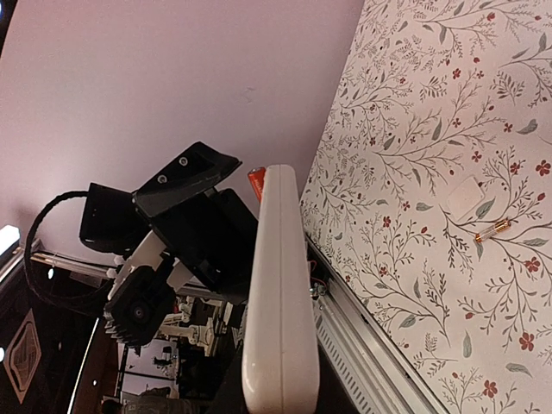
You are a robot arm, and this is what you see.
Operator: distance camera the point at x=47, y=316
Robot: roughly 3410 mm
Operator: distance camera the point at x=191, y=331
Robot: roughly 1343 mm
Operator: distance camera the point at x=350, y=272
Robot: roughly 497 mm
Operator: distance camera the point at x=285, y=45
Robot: roughly 683 mm
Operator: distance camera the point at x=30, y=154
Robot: roughly 599 mm
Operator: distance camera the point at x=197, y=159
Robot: roughly 201 mm
